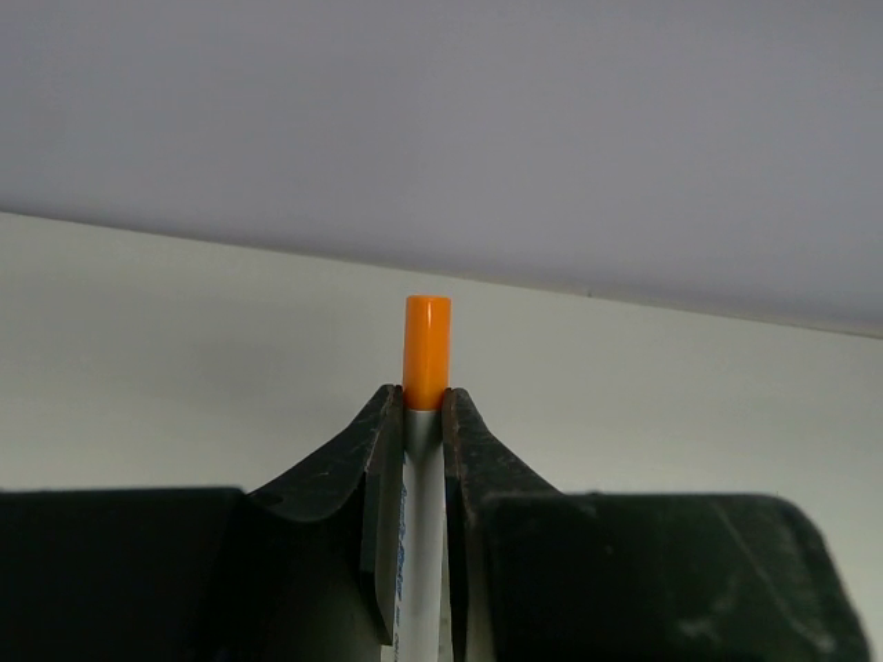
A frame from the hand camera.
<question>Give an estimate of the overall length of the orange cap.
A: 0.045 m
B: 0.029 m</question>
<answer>B</answer>
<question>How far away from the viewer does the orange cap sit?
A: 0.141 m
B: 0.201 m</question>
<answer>A</answer>
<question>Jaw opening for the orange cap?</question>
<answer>0.012 m</answer>
